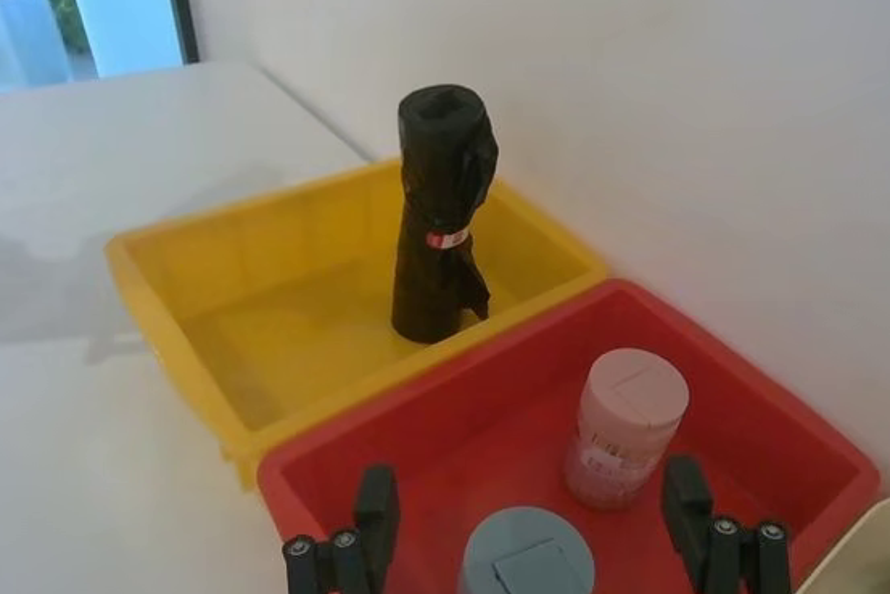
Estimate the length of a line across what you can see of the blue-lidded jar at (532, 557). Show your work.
Physical size ~ 4.9 cm
Edges: (461, 563), (591, 553)
Size in pixels = sqrt((591 - 461)**2 + (563 - 553)**2) = 130 px
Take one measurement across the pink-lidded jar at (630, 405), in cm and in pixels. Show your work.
Physical size ~ 8.7 cm
Edges: (583, 499), (656, 354)
Size in pixels = sqrt((656 - 583)**2 + (499 - 354)**2) = 162 px
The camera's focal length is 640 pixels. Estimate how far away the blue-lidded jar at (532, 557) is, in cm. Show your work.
Distance = focal length * physical size / size in pixels = 640 * 4.9 / 130 = 24.1 cm
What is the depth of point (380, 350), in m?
0.405
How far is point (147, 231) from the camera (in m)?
0.353
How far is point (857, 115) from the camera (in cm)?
26.7
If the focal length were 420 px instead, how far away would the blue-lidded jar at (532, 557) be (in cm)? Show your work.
Distance = focal length * physical size / size in pixels = 420 * 4.9 / 130 = 15.8 cm
